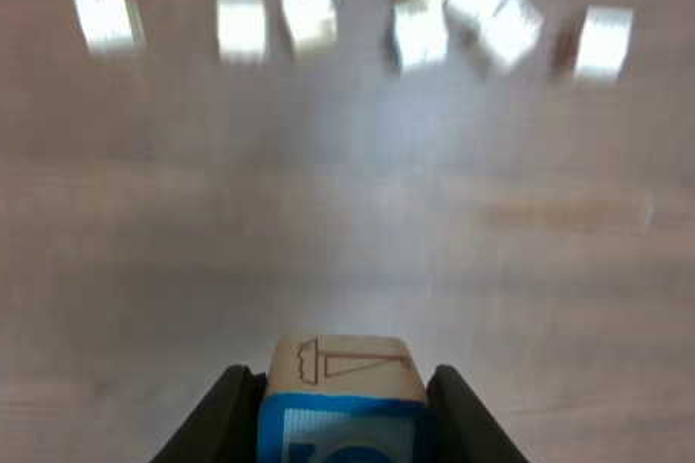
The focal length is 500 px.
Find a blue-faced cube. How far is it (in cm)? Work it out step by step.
Position in the image: (345, 408)
Edge pixels: (260, 414), (426, 414)
Size in the image = 426 - 260 = 166 px
Real size ≈ 2.7 cm
Distance = focal length · real size / size in the image = 500 · 2.7 / 166 = 8.1 cm
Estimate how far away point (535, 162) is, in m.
0.364
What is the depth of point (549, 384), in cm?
38.2
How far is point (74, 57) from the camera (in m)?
0.347
